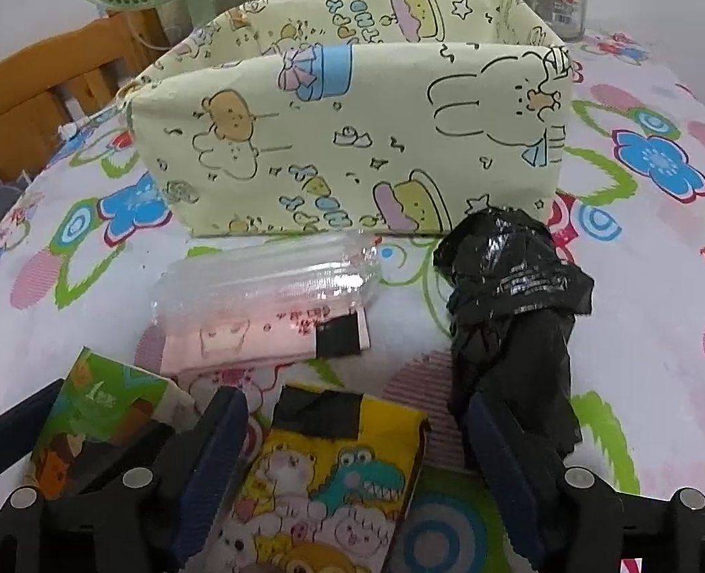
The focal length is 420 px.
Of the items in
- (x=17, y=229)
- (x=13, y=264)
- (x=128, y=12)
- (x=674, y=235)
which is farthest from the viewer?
(x=128, y=12)

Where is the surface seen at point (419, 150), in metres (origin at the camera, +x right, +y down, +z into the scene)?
(0.027, -0.054, 0.158)

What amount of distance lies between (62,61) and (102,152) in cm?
45.8

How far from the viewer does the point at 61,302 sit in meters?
0.218

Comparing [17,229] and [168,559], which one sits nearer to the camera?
[168,559]

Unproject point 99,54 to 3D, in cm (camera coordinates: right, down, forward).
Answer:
(-44.5, -40.7, 54.6)

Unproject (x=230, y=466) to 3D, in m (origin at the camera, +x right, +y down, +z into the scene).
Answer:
(-0.032, 0.047, 0.099)

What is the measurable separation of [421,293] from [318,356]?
0.054 meters

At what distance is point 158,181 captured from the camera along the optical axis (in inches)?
7.50

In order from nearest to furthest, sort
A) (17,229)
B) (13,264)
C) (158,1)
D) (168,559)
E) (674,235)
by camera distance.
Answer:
(168,559) < (674,235) < (13,264) < (17,229) < (158,1)

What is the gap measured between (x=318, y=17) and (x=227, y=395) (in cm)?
25.4

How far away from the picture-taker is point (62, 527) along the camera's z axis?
0.057 m

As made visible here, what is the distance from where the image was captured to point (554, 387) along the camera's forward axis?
0.381 ft

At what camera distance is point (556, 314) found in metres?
0.127

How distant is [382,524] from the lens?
10.3 centimetres

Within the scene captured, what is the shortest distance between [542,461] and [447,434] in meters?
0.067

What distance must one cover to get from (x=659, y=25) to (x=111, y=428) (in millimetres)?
782

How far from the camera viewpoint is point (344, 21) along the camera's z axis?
0.243m

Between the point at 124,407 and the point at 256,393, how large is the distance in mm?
56

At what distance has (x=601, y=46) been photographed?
1.222 feet

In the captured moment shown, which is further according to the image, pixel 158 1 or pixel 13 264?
pixel 158 1

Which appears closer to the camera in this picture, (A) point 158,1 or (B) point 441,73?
(B) point 441,73

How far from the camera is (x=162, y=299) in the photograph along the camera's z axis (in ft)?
0.615
